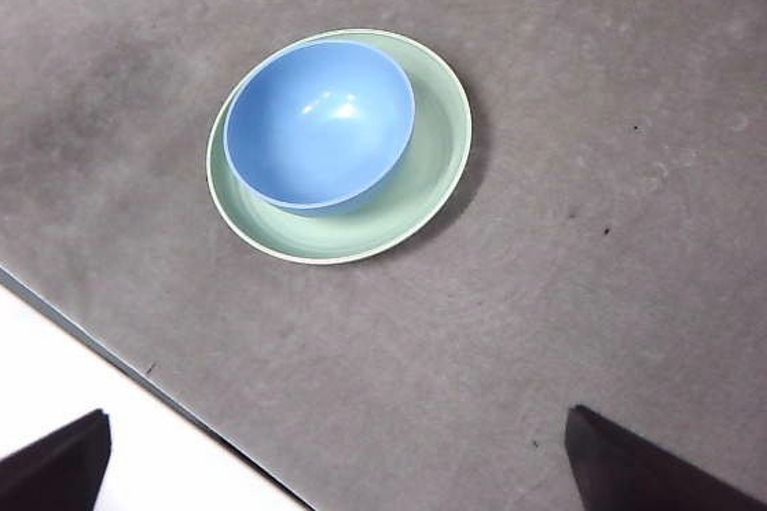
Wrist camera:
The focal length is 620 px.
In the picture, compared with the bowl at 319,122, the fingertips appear lower.
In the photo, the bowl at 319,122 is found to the left of the gripper.
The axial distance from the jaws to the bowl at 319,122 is 15.0 in.
